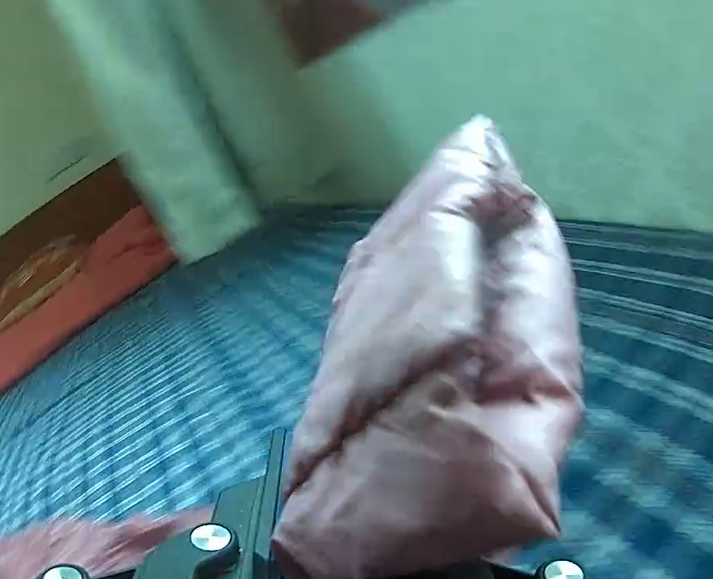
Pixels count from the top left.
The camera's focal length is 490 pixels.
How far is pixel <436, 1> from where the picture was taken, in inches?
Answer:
The camera is 17.6 in from pixel <436, 1>.
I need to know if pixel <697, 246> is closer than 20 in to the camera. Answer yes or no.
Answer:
Yes
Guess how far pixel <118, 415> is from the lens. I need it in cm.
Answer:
57.2 cm or so.
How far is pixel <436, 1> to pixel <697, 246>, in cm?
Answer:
approx 34.9 cm
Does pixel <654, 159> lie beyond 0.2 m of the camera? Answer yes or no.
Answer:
Yes
